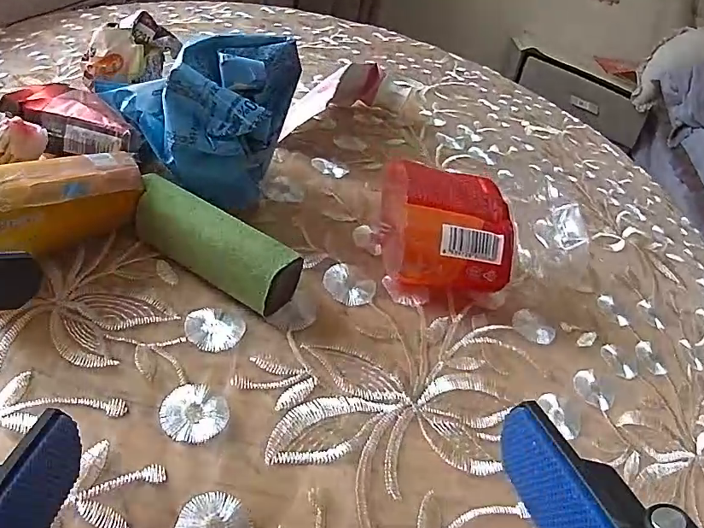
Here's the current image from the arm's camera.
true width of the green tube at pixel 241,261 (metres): 0.03
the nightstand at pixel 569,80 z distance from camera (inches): 53
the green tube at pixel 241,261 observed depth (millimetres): 210
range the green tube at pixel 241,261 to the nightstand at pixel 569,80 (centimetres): 155
